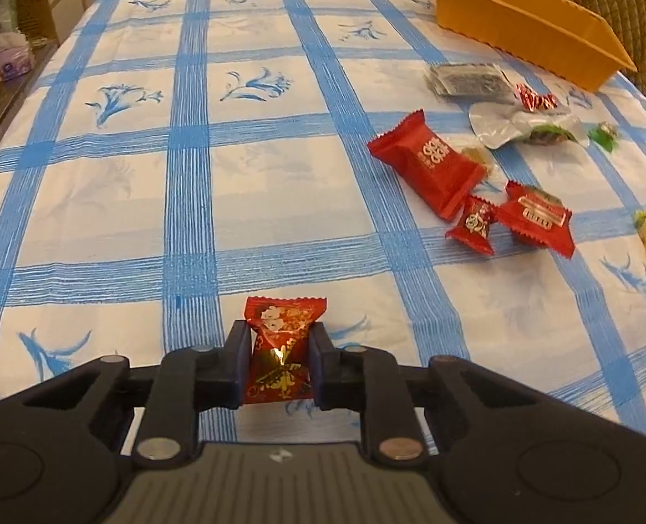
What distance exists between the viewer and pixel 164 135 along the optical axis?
26.5cm

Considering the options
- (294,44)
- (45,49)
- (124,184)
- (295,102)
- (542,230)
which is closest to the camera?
(542,230)

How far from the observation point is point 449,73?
0.321m

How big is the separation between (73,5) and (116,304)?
4.741ft

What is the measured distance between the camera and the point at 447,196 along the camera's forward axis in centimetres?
24.5

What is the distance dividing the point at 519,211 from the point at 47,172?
306mm

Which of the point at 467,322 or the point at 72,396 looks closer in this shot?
the point at 72,396

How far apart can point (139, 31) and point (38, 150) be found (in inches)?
7.87

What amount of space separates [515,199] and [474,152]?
0.200 feet

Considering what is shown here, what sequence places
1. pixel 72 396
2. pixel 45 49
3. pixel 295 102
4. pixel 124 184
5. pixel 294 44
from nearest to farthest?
pixel 72 396, pixel 124 184, pixel 295 102, pixel 294 44, pixel 45 49

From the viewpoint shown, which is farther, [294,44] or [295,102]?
[294,44]

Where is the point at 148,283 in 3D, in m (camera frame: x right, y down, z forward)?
(-0.089, 0.012, 0.201)

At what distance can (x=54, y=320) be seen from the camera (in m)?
0.179

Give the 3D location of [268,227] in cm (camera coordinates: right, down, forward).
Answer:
(-3.0, -1.9, 22.9)

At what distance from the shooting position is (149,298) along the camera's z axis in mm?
196

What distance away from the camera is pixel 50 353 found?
17.0cm

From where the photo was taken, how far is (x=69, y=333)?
177mm

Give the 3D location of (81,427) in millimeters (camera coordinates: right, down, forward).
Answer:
(-42, 30, 60)

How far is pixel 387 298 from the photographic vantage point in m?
0.212

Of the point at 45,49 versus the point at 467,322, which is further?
the point at 45,49

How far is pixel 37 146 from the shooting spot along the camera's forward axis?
24.9 centimetres

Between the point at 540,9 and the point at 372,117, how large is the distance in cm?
43.7

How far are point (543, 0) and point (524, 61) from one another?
0.182 metres
